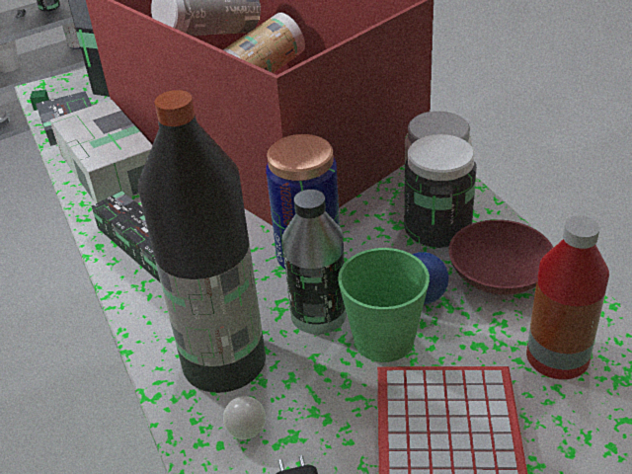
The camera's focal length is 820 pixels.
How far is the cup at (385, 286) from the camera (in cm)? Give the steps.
Actual span ≈ 11.3 cm
Edge pixels: (375, 248), (404, 355)
Apparent span = sqrt((404 - 375)^2 + (355 - 248)^2) = 111 px
Depth = focal length * actual span / apparent span = 820 * 11.3 / 111 = 83.5 cm
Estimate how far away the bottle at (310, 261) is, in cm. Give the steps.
Actual span ≈ 6.0 cm
Edge pixels: (284, 263), (344, 260)
Apparent span = sqrt((344 - 284)^2 + (263 - 260)^2) = 60 px
Depth = focal length * actual span / apparent span = 820 * 6.0 / 60 = 82.0 cm
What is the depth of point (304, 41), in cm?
117.1
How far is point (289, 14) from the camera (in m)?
1.209
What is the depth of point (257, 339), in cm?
81.6
